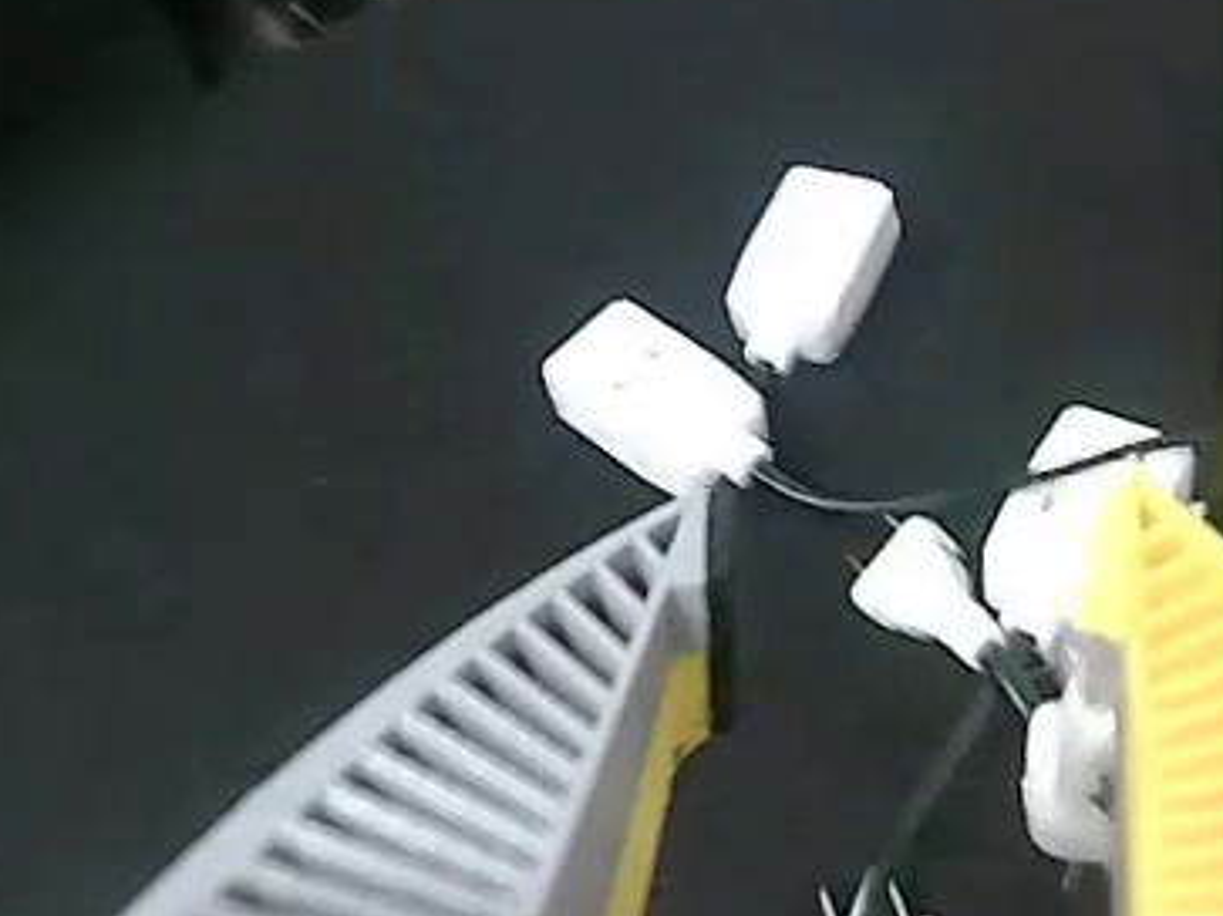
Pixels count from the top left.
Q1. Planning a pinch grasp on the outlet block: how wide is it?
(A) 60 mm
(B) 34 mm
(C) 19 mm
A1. B

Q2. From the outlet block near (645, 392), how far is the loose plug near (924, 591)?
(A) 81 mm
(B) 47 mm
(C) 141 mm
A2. A

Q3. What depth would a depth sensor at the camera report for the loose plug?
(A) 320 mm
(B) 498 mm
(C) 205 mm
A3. A

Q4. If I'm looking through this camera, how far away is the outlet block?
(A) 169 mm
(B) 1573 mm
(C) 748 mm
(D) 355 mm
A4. D

